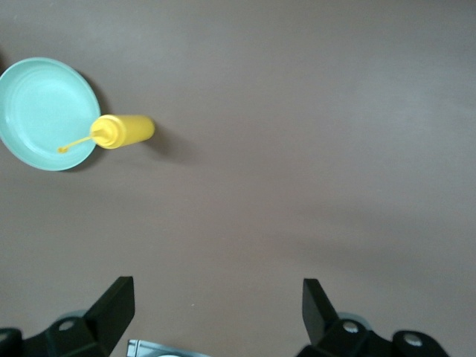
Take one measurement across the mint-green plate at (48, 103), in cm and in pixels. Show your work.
Real size ≈ 19.8 cm
Edge pixels: (50, 59), (50, 169)
Size in pixels = 169 - 59 = 110 px
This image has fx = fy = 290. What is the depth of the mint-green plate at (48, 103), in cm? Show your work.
Distance = focal length × real size / size in pixels = 290 × 19.8 / 110 = 52.2 cm
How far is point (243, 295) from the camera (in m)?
0.603
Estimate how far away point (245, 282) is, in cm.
59.6
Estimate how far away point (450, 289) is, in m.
0.577
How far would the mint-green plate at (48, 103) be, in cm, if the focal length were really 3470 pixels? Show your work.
Distance = focal length × real size / size in pixels = 3470 × 19.8 / 110 = 624.6 cm
